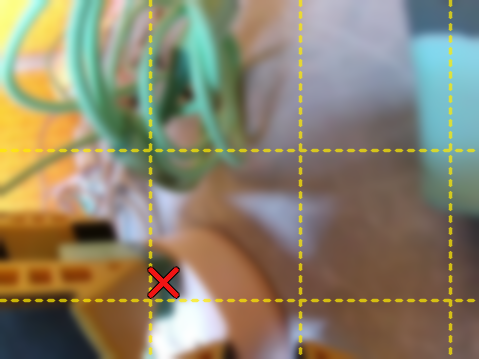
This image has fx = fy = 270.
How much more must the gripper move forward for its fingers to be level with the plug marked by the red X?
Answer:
0.012 m
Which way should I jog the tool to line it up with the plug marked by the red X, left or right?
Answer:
left
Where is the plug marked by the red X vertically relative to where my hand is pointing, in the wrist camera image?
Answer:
0.017 m up
